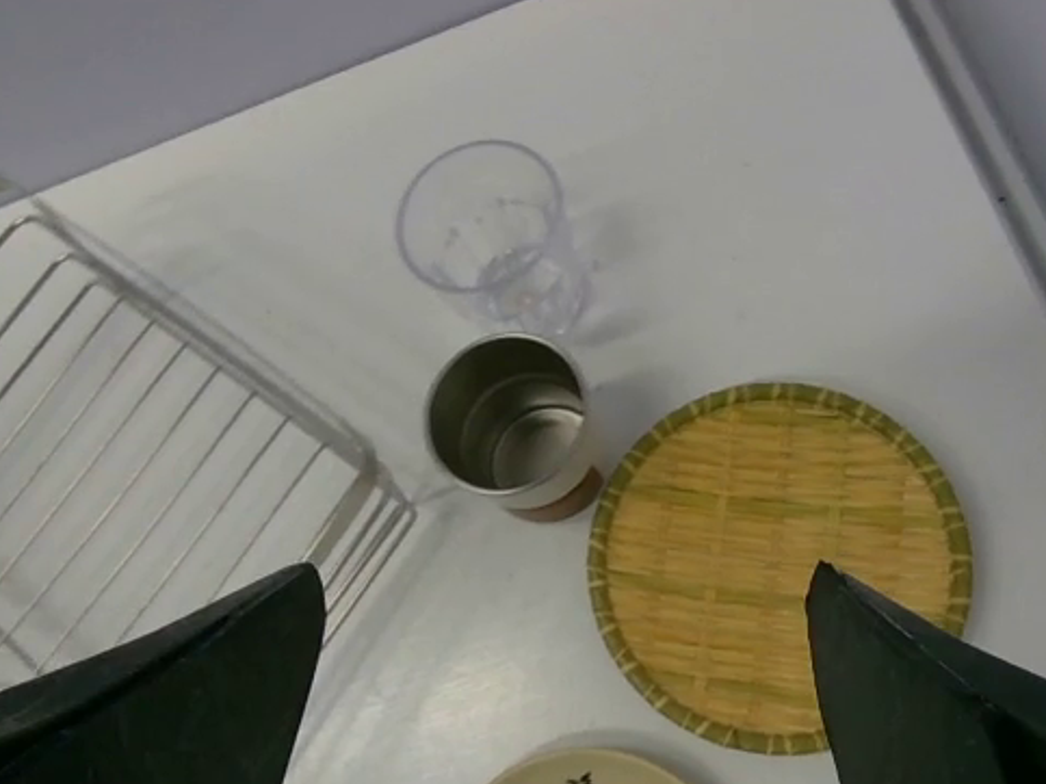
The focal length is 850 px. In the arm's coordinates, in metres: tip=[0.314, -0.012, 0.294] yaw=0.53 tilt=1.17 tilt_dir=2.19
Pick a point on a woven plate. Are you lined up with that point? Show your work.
Woven plate: at (780, 564)
Where the gripper would land if lowered vertically: (708, 679)
Error right in the picture ≈ 0.037 m
Error up in the picture ≈ 0.056 m
Picture right, in the arm's axes = (cos(yaw), sin(yaw)) = (cos(0.53), sin(0.53)) = (0.863, 0.506)
Picture up, in the arm's axes = (-sin(yaw), cos(yaw)) = (-0.506, 0.863)
Move = error right · picture right + error up · picture up = 0.037 · (0.863, 0.506) + 0.056 · (-0.506, 0.863) = (0.004, 0.067) m
Target = tip + move = (0.314, -0.012) + (0.004, 0.067) = (0.318, 0.055) m
Length of the move = √(0.004² + 0.067²) = 0.067 m
Lined up (within 0.02 m)? 0.067 ≥ 0.02, so no
